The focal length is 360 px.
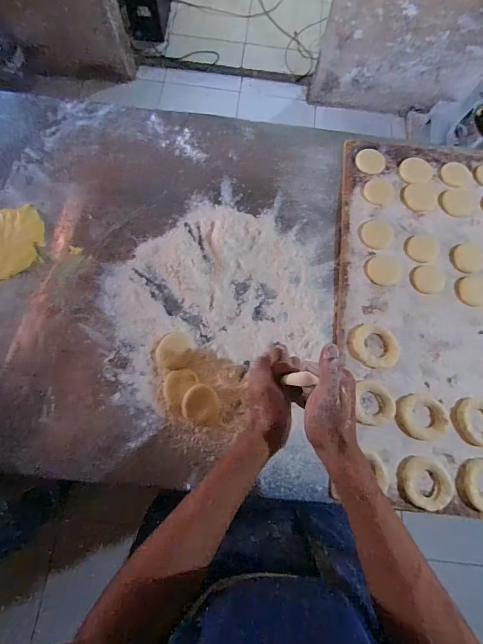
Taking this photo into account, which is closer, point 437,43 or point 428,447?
point 428,447

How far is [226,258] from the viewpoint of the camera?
580 millimetres

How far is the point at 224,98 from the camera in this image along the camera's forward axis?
1807 millimetres

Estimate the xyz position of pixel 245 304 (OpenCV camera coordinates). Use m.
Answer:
(0.006, -0.029, 0.568)

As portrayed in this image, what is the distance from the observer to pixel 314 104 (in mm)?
1785

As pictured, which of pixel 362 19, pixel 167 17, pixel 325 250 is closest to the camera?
pixel 325 250

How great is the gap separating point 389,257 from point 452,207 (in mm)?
161

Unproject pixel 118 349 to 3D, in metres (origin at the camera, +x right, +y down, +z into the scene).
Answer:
(-0.185, 0.041, 0.547)

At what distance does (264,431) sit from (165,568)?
0.16 meters

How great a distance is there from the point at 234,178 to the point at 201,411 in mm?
399

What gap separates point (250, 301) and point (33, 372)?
1.122ft

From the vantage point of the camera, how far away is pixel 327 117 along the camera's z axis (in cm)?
179.1

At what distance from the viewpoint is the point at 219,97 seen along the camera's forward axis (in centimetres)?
179.5

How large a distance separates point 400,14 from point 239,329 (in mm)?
1698

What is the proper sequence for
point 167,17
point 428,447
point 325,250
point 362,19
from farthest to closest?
point 167,17, point 362,19, point 325,250, point 428,447

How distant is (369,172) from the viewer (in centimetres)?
62.9

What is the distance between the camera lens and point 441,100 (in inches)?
66.67

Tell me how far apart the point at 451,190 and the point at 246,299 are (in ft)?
1.34

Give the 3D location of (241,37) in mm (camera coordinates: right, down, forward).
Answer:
(1, -1558, 1859)

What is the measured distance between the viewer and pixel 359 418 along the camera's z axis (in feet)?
1.70

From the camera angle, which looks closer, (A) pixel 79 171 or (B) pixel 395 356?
(B) pixel 395 356

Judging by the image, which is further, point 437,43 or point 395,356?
point 437,43

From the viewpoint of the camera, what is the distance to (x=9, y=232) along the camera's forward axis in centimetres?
56.8
